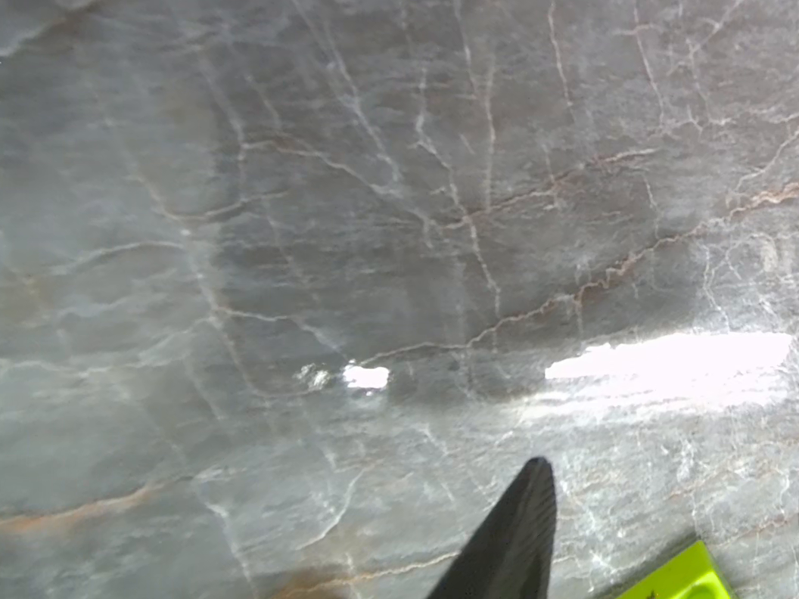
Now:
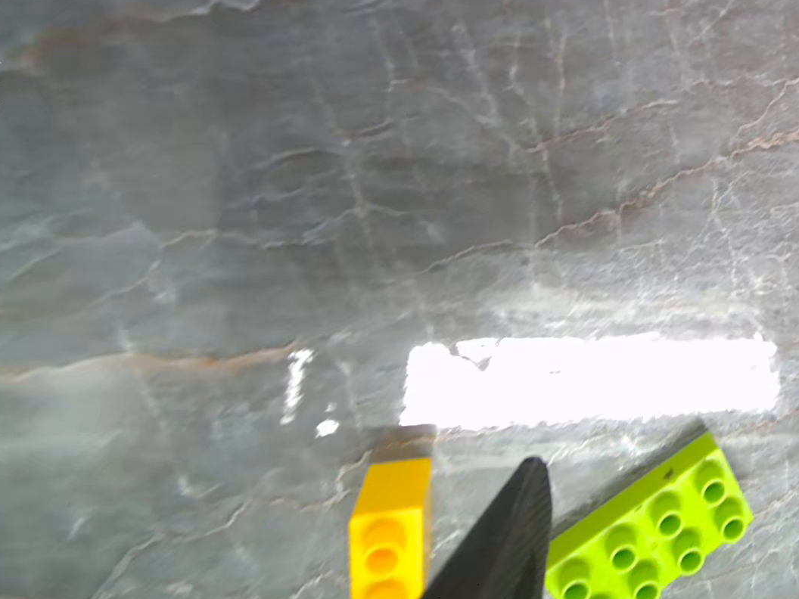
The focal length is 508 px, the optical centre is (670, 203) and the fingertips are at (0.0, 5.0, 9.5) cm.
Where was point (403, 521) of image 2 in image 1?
out of view
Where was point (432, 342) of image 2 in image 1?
[336, 472]
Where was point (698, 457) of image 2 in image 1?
[687, 580]
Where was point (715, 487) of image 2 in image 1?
out of view
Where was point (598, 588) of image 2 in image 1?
out of view
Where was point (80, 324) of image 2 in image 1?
out of view
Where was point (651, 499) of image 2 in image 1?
out of view
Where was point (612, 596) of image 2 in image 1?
out of view
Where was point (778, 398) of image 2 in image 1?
[787, 494]
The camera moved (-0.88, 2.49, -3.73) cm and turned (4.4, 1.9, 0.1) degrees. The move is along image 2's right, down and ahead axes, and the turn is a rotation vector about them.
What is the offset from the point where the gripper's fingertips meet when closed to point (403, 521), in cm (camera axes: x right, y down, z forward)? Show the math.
Same point in image 1: out of view, so can't triangulate
Depth ≈ 12.2 cm
Right of the camera ≈ -6.5 cm
Down from the camera ≈ 7.2 cm
Offset = (right, down, depth) - fingertips = (-6.5, 7.2, 12.2) - (0.0, 5.0, 9.5) = (-6.5, 2.2, 2.7) cm
Between the fingers? no
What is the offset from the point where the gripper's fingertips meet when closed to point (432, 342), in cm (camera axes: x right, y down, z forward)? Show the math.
Same point in image 1: (336, 472)
Lens distortion: small
Without the rotation = (336, 472) rotated by (-4.4, -1.9, -0.1) degrees = (296, 532)
Shift in y = 532 - 342 = 190 px
Pixels from centre = 532 - 203 = 329 px
Depth = (focal length · move down - pixels from centre · move ahead) / shift = (508 · 2.49 - 329 · (-3.73)) / 190 = (1264.92 - (-1227.17)) / 190 = 2492.09 / 190 = 13.1 cm
Right of the camera ≈ -6.2 cm
Down from the camera ≈ 3.4 cm
Offset = (right, down, depth) - fingertips = (-6.2, 3.4, 13.1) - (0.0, 5.0, 9.5) = (-6.2, -1.6, 3.6) cm
Between the fingers? no
